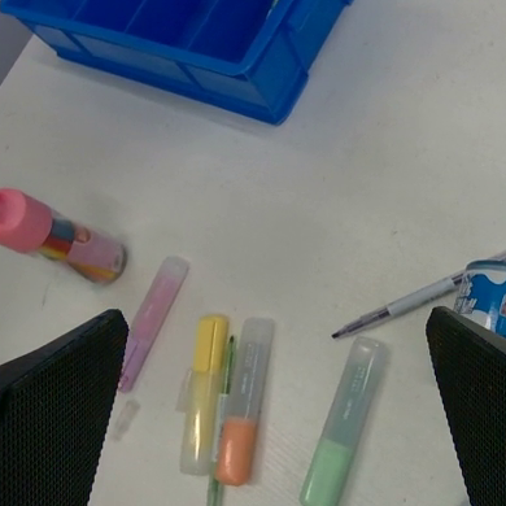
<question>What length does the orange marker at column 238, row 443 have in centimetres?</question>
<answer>11.7</answer>
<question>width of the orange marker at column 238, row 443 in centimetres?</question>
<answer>2.4</answer>
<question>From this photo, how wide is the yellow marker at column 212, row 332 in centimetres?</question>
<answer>2.4</answer>
